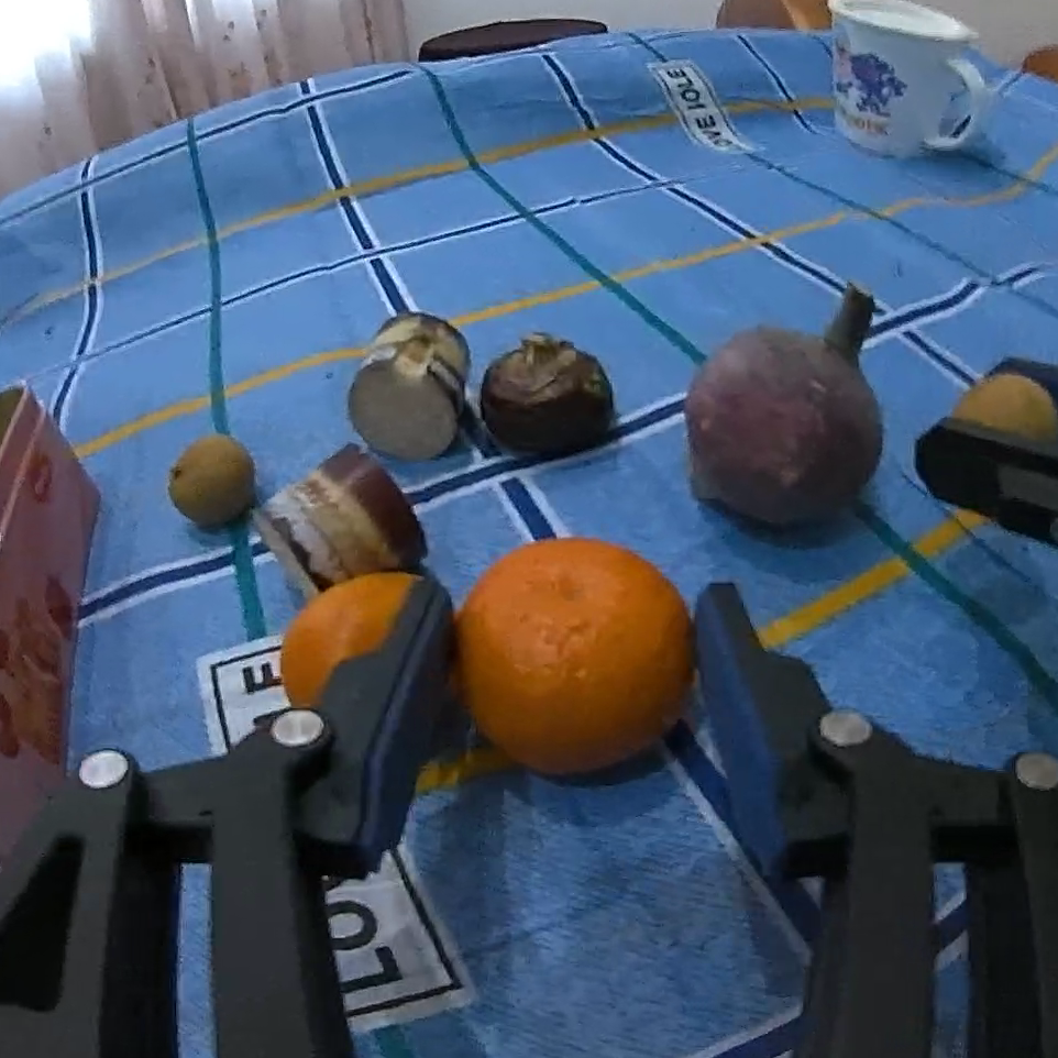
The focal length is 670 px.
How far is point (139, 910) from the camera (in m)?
0.047
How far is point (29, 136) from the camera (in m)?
0.809
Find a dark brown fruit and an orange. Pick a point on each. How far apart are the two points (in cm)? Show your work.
Dark brown fruit: pixel (546, 396), depth: about 18.3 cm
Orange: pixel (576, 649), depth: about 10.9 cm
Gap in the image plane: about 4.7 cm
Depth gap = 18.3 - 10.9 = 7.4 cm
Straight-line distance = sqrt(gap in the image plane^2 + depth gap^2) = sqrt(4.7^2 + 7.4^2) = 8.8 cm
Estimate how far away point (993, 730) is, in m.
0.116
